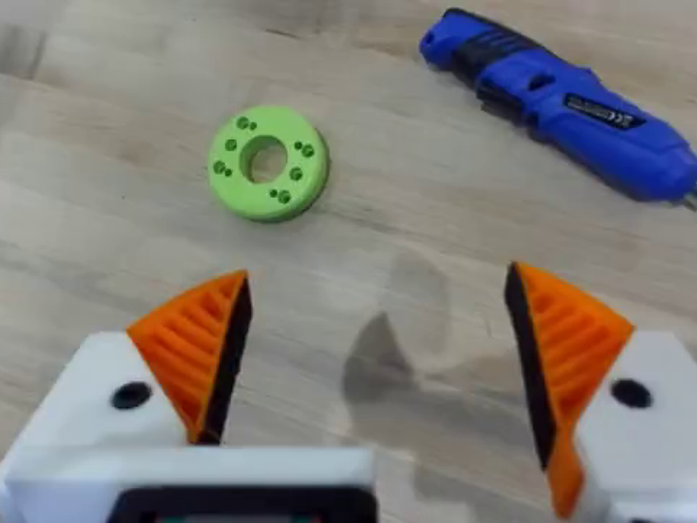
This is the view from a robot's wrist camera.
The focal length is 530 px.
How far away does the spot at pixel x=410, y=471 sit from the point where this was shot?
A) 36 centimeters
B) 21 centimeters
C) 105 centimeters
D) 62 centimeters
A)
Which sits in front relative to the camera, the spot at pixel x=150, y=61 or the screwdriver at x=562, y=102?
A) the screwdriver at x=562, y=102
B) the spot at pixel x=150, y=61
A)
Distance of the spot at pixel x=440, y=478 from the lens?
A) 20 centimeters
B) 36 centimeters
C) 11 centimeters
B)
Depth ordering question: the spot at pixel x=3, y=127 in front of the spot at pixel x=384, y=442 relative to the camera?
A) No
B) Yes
A)
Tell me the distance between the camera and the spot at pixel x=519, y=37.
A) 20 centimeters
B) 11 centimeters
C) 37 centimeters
C)
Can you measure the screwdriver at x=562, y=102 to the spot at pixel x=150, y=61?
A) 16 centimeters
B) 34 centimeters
B)
